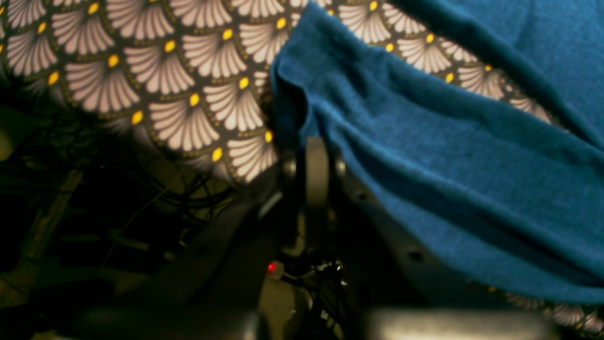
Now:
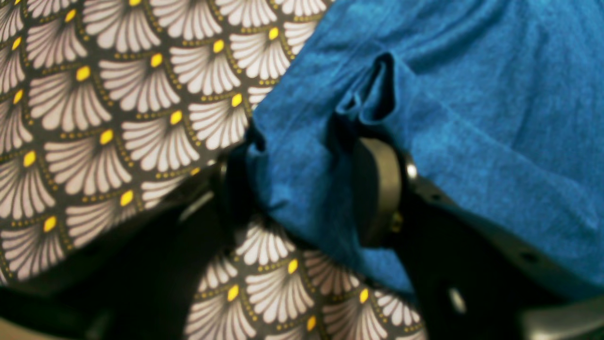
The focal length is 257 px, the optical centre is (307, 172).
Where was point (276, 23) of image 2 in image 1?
out of view
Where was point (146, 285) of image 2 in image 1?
on the gripper
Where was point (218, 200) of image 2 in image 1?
on the gripper
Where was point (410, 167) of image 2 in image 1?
moved
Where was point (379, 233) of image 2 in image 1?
on the gripper
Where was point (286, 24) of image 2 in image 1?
out of view
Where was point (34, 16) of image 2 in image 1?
out of view
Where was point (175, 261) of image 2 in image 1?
on the gripper
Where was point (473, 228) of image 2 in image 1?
on the gripper
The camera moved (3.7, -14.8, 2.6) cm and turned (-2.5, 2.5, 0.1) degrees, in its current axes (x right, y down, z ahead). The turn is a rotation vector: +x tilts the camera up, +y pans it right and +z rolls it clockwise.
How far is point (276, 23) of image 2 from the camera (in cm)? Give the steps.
In image 1: out of view, so can't triangulate
Depth ~ 12.9 cm
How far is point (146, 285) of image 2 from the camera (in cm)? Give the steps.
In image 1: it moves with the camera, so can't triangulate
Depth ~ 6.2 cm
